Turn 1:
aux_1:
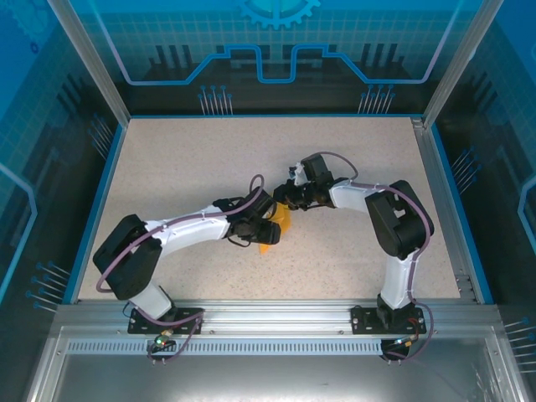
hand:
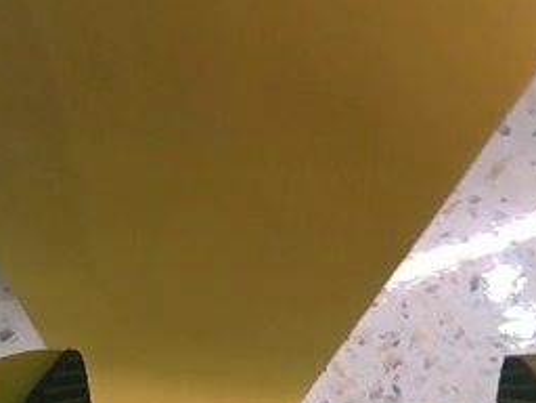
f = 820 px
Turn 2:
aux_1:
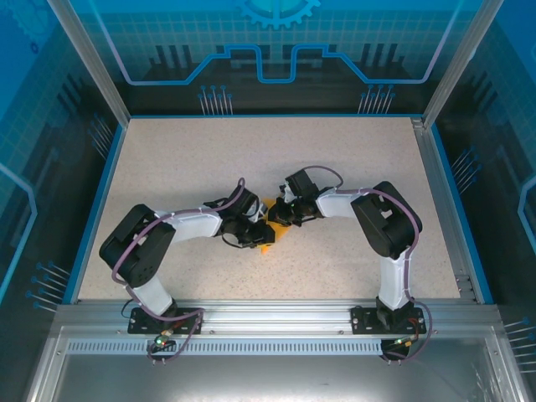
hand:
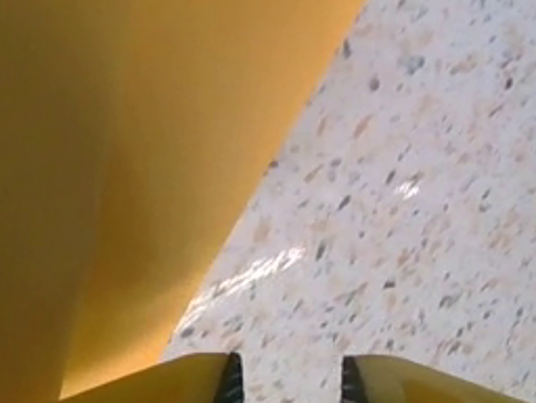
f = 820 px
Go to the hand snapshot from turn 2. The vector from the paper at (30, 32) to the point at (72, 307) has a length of 3.5 cm.
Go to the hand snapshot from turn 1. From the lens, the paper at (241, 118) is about 11.7 cm away.
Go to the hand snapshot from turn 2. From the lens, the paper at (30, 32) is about 8.0 cm away.
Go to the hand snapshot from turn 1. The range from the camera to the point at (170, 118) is 11.5 cm.
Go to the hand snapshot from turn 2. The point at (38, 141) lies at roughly 8.7 cm from the camera.
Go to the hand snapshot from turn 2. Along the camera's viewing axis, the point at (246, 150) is 10.7 cm out.
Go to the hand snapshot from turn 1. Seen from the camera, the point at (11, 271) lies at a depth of 12.2 cm.
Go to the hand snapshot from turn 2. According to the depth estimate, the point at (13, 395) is 9.9 cm from the camera.
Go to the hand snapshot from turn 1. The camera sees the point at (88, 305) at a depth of 12.3 cm.
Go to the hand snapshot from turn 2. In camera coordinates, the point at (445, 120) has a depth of 13.4 cm.
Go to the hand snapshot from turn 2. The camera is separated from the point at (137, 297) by 10.6 cm.
